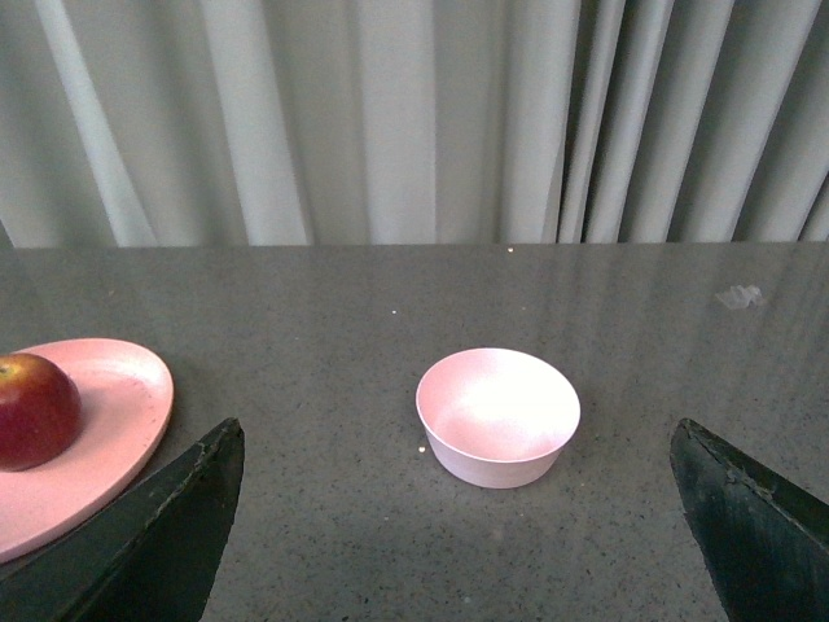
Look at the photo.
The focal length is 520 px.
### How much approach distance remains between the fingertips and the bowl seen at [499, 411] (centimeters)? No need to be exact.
26 cm

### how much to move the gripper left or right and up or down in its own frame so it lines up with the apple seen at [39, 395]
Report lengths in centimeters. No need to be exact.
left 28 cm, then down 17 cm

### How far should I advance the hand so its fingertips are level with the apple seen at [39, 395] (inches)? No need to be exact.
9 in

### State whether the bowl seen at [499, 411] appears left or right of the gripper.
right

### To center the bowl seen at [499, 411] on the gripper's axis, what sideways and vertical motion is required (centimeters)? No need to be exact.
right 6 cm, then down 22 cm

